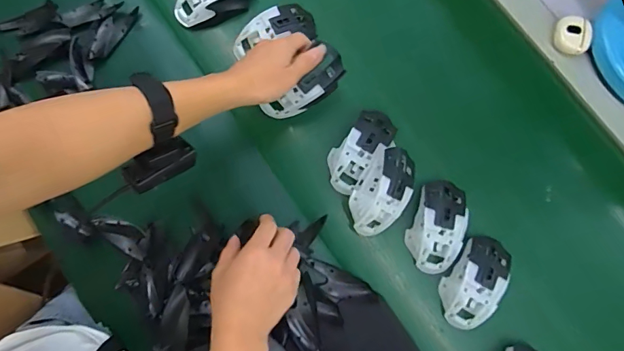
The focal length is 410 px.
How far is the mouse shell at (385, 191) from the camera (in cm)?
51.0
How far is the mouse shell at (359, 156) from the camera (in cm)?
53.1
